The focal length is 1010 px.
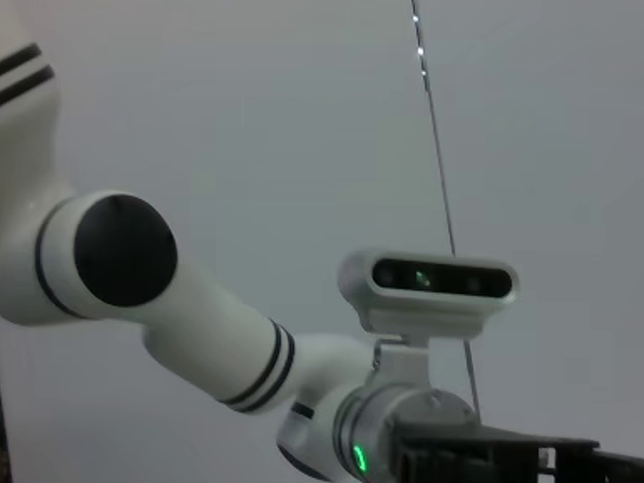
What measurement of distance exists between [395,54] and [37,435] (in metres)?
0.411

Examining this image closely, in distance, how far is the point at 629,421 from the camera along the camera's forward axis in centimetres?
84.9

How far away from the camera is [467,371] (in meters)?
0.837

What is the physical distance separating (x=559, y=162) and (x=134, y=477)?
1.397 ft

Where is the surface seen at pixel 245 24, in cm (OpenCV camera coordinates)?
(-6.1, -17.4, 80.9)

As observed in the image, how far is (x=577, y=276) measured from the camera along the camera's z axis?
2.755 feet

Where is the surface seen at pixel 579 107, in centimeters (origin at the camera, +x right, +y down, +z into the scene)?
(21.6, -11.2, 83.4)

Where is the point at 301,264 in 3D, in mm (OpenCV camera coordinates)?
(-16, 19, 819)

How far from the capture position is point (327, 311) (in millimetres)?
820

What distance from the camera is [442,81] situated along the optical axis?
82.4cm

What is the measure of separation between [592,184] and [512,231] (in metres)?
0.079

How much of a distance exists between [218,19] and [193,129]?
9.0cm

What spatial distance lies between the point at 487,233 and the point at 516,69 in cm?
13.9

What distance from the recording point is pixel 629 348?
2.775 feet

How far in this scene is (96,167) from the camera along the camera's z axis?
2.627 ft

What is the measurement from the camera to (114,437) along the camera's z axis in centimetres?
81.4

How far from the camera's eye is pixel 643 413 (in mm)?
850

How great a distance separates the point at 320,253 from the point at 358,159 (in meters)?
0.082
